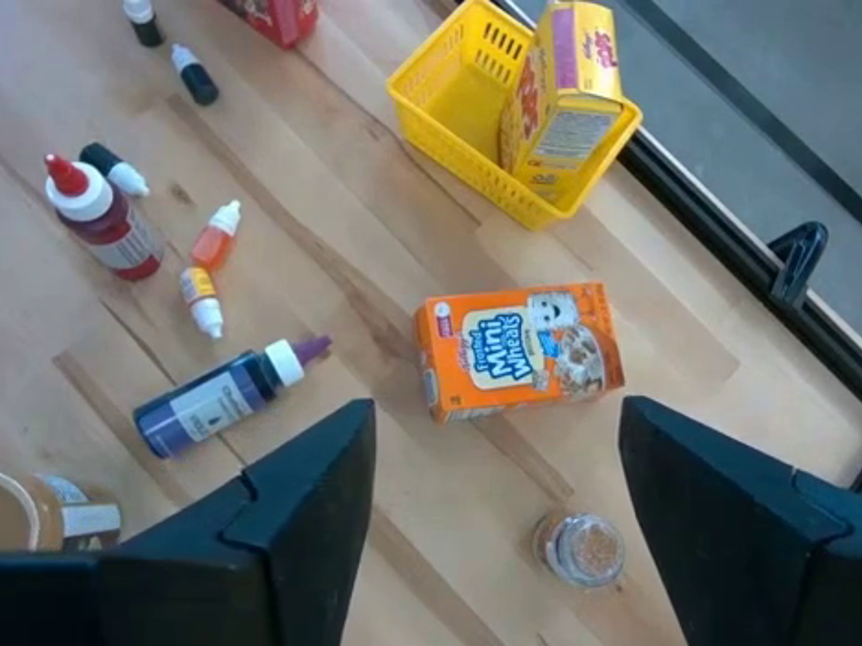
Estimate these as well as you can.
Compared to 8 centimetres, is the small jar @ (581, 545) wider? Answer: no
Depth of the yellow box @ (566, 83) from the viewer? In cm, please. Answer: ~33.7 centimetres
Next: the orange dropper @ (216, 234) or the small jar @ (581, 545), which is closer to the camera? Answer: the small jar
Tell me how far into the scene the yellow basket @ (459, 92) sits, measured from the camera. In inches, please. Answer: ~18.4 inches
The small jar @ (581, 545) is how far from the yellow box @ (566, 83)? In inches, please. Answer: ~10.2 inches
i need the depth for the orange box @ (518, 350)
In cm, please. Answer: ~37.6 centimetres
